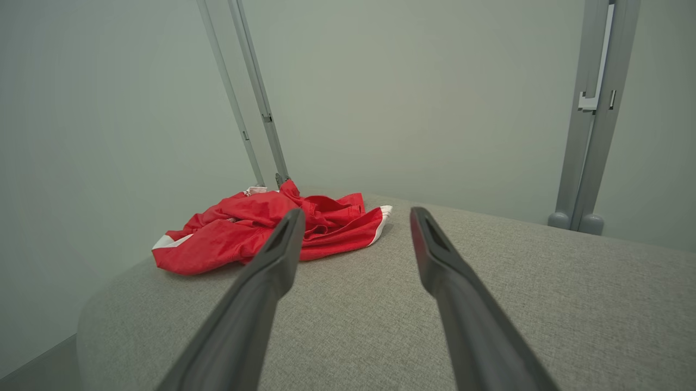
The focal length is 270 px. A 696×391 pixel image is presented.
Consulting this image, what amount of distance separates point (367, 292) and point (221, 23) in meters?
0.943

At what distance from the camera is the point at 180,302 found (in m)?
0.324

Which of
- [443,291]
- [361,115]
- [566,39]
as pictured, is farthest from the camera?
[361,115]

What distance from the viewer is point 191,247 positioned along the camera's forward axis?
353 mm

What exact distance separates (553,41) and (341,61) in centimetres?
46.3

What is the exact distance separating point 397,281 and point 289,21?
77.8 cm

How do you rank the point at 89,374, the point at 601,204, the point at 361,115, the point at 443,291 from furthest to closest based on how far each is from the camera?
1. the point at 361,115
2. the point at 601,204
3. the point at 89,374
4. the point at 443,291

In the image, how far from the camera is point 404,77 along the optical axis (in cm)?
63.3

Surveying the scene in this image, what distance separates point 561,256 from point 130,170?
0.914m

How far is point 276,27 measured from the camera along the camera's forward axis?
782 mm

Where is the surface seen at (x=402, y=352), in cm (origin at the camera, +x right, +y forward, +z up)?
(4.3, 21.3, -12.8)

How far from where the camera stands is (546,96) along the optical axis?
19.40 inches

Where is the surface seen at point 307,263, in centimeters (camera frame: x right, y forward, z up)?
(-5.1, 33.9, -8.9)

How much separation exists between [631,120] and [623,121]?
0.033ft

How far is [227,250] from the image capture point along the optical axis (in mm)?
340

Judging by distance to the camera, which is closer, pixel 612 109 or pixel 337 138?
pixel 612 109

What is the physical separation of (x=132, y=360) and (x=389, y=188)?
2.175ft

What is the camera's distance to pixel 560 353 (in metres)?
0.192

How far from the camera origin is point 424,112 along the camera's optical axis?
641 mm

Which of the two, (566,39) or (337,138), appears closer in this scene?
(566,39)

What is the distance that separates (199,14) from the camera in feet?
2.538

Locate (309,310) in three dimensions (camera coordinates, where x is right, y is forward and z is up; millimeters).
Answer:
(-40, 272, -120)
